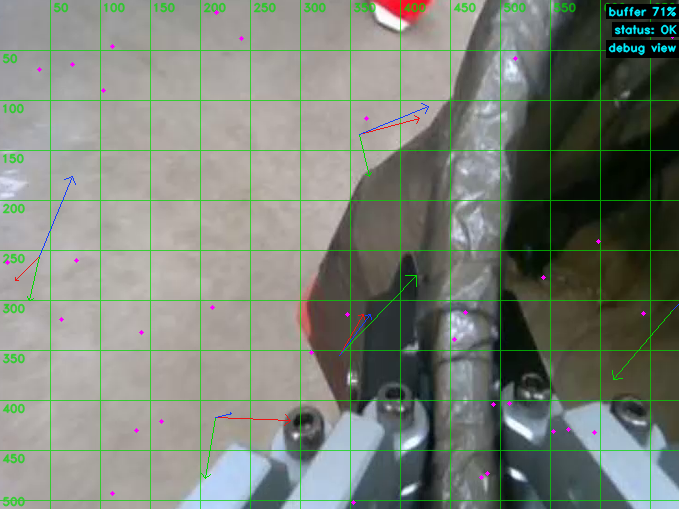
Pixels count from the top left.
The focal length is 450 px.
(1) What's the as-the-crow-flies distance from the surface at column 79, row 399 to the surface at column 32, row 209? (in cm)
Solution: 15.8 centimeters.
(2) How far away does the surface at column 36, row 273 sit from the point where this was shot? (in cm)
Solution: 44.4 centimeters.
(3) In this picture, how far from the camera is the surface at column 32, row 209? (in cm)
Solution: 47.0 centimeters.
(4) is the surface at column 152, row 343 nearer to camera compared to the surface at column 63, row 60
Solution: Yes.
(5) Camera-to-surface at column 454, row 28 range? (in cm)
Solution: 88.9 centimeters.
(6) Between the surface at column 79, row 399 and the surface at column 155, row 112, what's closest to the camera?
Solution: The surface at column 79, row 399.
